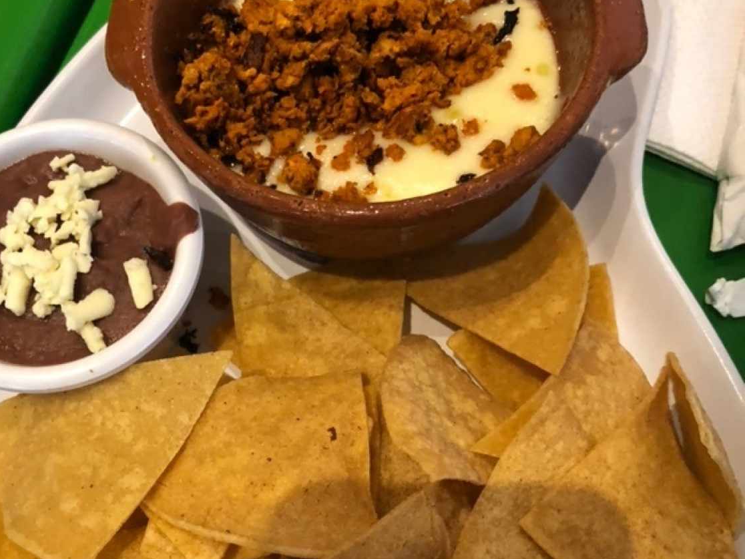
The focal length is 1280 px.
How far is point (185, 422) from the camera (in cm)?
35.1
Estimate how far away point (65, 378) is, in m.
0.338
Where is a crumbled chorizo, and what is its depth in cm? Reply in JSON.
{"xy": [344, 59], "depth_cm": 33.5}
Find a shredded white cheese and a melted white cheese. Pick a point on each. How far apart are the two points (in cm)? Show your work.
Shredded white cheese: at (43, 262), depth: about 33.6 cm
Melted white cheese: at (463, 103), depth: about 33.9 cm
Gap across the image: about 11.8 cm
Depth gap = 33.9 - 33.6 = 0.3 cm
Distance = sqrt(gap across the image^2 + depth gap^2) = sqrt(11.8^2 + 0.3^2) = 11.8 cm
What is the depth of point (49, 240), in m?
0.343
